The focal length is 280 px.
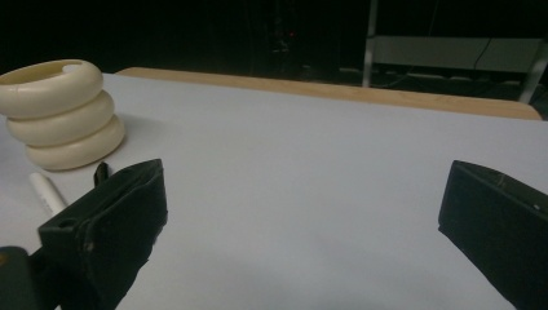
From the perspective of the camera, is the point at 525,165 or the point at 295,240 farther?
the point at 525,165

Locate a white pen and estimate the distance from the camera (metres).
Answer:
(47,191), 0.266 metres

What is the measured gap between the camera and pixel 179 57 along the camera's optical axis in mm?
1337

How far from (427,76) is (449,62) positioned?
410mm

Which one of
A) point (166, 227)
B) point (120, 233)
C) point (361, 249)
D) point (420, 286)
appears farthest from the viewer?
point (166, 227)

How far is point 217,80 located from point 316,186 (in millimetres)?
383

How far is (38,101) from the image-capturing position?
26.1 centimetres

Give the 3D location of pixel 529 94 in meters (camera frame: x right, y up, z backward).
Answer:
(1.193, 0.279, -1.303)

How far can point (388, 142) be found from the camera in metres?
0.303

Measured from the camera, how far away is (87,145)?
0.992 ft

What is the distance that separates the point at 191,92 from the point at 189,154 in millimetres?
189

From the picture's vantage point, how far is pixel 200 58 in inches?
56.05

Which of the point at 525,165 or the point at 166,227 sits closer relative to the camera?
the point at 166,227

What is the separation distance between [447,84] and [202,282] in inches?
79.76

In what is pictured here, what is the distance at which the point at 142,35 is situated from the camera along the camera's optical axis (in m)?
1.167

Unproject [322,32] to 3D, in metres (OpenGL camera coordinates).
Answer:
(0.311, 0.776, -1.784)

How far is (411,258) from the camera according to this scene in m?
0.191

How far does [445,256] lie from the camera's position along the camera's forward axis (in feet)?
0.624
